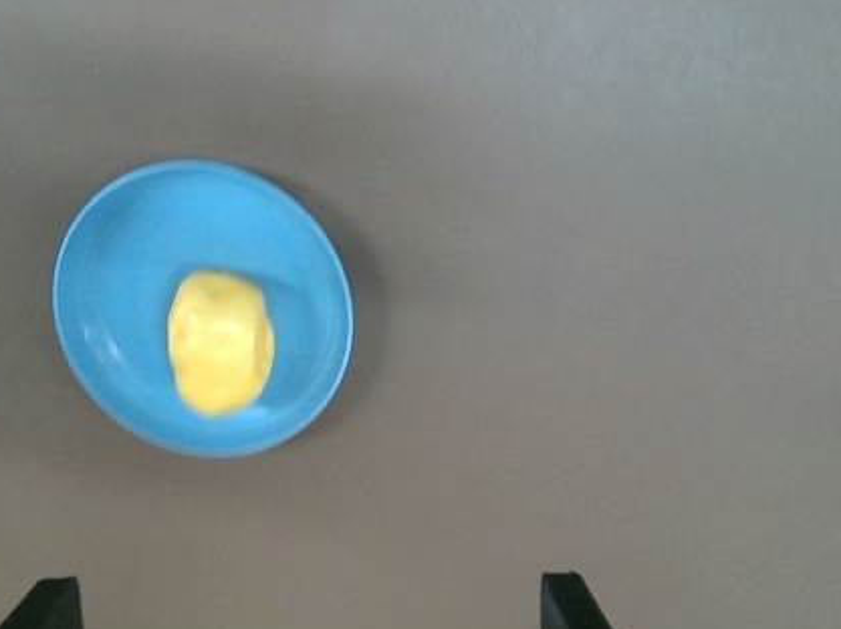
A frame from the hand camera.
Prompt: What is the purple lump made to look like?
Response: The lump is yellow, not purple.

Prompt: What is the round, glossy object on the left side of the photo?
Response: It is a shallow dish, like a small plate or bowl.

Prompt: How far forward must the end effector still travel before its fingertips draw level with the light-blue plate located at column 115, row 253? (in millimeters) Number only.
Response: 357

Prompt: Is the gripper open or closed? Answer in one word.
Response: Open

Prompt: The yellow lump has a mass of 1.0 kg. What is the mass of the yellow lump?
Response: The yellow lump has a mass of 1.0 kg.

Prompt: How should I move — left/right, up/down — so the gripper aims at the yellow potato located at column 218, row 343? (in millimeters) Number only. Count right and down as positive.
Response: -74, -1

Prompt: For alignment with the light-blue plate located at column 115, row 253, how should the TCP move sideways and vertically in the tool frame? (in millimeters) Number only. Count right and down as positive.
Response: -148, -53

